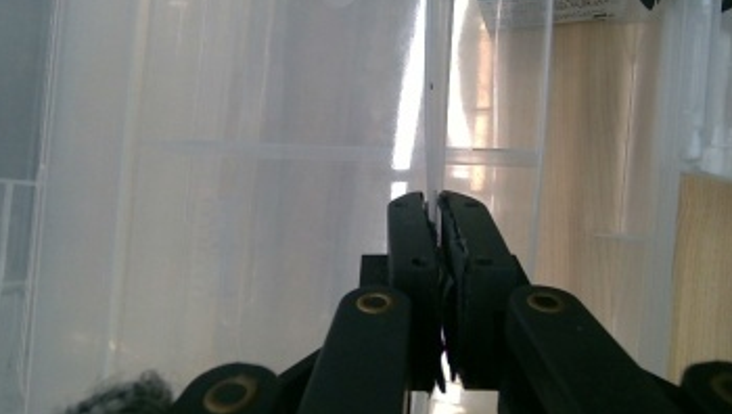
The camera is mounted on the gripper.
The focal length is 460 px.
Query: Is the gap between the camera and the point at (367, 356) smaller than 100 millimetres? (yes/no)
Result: Yes.
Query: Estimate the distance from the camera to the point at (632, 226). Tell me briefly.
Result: About 242 millimetres.
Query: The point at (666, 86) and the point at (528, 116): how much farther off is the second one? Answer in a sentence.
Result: The point at (528, 116) is 108 millimetres farther back.
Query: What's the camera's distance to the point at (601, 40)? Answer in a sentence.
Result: Its depth is about 251 millimetres.
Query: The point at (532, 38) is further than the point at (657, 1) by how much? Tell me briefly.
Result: by 98 millimetres
